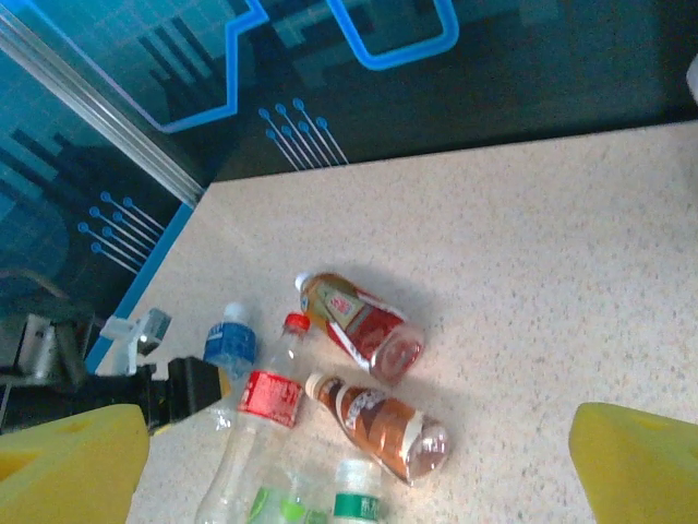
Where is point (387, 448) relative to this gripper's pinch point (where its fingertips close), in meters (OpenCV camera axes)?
(0.029, 0.113, 0.252)

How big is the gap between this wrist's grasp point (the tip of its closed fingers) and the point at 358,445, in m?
0.310

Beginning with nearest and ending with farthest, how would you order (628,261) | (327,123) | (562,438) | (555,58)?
1. (562,438)
2. (628,261)
3. (555,58)
4. (327,123)

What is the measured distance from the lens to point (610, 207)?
1.415 ft

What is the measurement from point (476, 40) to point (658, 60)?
0.177 metres

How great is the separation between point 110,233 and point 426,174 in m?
0.624

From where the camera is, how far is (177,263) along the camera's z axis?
800mm

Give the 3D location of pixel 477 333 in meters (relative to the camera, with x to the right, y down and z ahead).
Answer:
(0.127, 0.067, 0.428)

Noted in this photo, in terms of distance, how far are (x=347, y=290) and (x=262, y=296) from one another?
207mm

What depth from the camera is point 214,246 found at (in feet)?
2.519

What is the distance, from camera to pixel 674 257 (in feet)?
1.232

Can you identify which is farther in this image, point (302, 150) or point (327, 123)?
point (302, 150)

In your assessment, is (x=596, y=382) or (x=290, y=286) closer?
(x=596, y=382)

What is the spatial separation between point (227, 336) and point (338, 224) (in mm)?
226

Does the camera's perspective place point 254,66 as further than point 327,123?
No

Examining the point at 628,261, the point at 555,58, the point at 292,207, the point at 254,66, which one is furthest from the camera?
the point at 292,207

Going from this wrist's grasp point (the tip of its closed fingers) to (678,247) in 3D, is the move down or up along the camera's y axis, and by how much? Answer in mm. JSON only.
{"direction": "up", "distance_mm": 52}

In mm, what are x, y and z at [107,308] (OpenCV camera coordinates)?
(-475, 82, 828)

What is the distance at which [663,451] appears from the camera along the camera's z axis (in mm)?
68

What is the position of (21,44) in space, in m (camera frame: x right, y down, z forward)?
(-0.539, -0.363, 0.693)

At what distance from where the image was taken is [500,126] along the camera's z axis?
21.30 inches

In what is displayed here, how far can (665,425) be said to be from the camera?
3.04 inches

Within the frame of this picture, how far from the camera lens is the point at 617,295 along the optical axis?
0.381 metres

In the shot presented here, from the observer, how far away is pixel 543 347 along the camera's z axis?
0.389 m

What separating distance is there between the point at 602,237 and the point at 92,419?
45.5cm

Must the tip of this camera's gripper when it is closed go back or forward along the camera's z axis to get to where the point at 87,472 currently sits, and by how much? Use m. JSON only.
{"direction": "back", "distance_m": 0.019}

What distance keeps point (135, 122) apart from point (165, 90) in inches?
6.05
